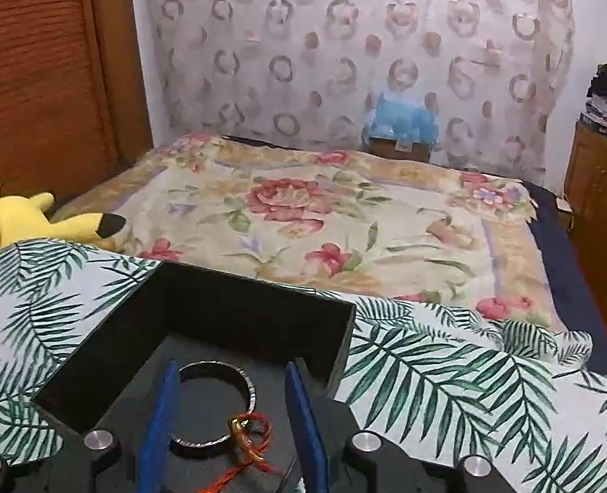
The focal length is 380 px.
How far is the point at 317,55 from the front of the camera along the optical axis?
179.2 centimetres

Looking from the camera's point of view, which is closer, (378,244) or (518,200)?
(378,244)

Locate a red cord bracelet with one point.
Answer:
(218,487)

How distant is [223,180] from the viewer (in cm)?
119.4

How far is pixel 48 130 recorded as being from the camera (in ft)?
3.02

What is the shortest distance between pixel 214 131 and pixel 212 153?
930 millimetres

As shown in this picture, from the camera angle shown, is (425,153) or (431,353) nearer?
(431,353)

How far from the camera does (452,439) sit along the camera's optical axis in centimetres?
18.8

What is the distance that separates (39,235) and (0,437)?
1.837 feet

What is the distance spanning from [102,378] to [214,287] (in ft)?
0.29

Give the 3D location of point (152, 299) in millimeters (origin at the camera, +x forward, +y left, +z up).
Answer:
(224, 95, -33)

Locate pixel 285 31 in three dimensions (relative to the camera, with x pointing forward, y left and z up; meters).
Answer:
(1.753, 0.045, 1.129)

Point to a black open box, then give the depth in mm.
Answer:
[313,319], 210 mm

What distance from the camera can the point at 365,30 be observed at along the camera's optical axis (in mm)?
1673

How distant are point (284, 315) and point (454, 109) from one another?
1.89 meters

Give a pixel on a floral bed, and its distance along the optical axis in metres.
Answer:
(295,214), 1.001 metres

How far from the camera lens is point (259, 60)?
186.2 cm

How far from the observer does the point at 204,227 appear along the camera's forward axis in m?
0.92

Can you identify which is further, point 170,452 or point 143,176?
point 143,176

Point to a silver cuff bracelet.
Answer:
(213, 409)

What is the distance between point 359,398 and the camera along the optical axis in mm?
215
